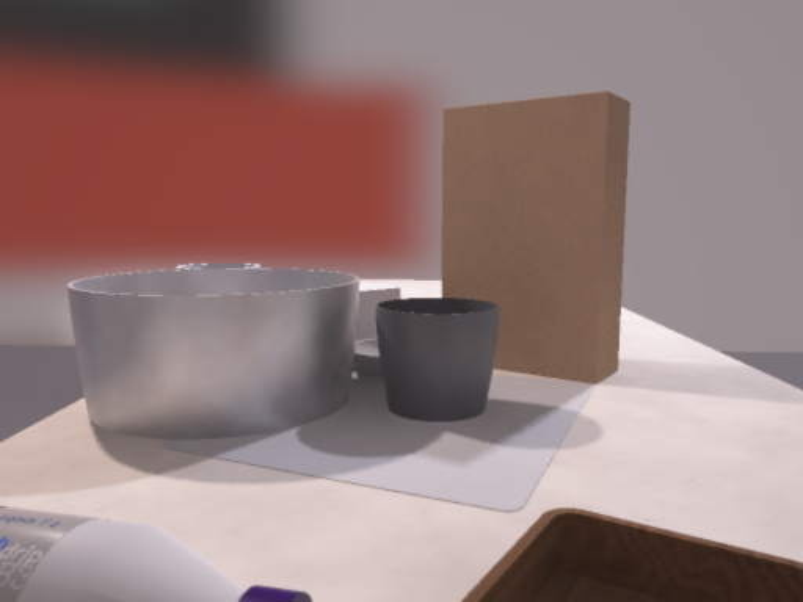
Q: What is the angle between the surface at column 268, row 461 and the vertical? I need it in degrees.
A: 88
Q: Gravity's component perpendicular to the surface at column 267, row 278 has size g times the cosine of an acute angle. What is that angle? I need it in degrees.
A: 87
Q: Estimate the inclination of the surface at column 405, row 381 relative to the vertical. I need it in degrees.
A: 9
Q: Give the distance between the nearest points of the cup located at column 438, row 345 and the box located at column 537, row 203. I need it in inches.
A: 3
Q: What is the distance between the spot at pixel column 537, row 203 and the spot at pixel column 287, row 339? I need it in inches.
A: 10
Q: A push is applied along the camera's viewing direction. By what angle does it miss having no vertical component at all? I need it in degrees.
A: 7
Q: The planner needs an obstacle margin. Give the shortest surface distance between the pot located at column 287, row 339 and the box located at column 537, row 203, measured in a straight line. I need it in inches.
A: 4
